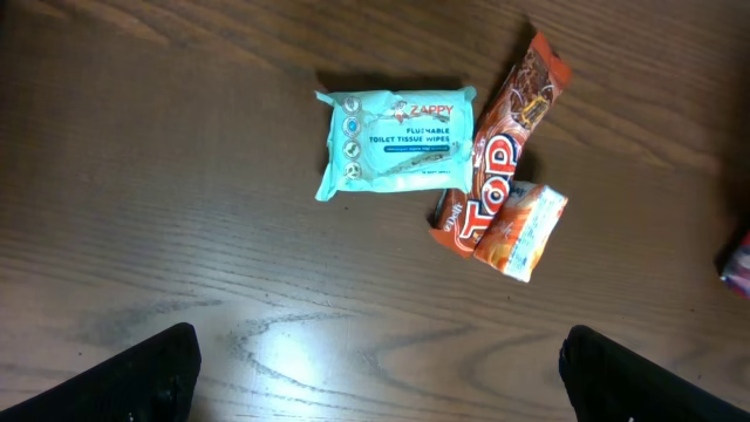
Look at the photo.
**If we moved the small orange packet located at 517,235 instead of the camera, which way sideways would it need to go to be horizontally centred in the photo?
[a] right
[b] left**
[b] left

**Would the robot find the small orange packet located at 517,235 too wide for its fingers, which open to 90 mm?
[a] Yes
[b] No**
[b] No

**Toward the teal wipes pack located at 400,135: must the small orange packet located at 517,235 shift left or right in the frame?
[a] right
[b] left**
[b] left

**In the camera view, which way is the teal wipes pack located at 400,135 from the red-brown snack packet located at 537,81: left or right?
[a] right
[b] left**
[b] left

**in the photo, does the small orange packet located at 517,235 have to go down or up to get to the red-brown snack packet located at 537,81?
[a] down
[b] up**
[b] up

**To put the small orange packet located at 517,235 at the teal wipes pack located at 400,135, which way in the frame must it move? Choose up or down.
[a] down
[b] up**
[b] up

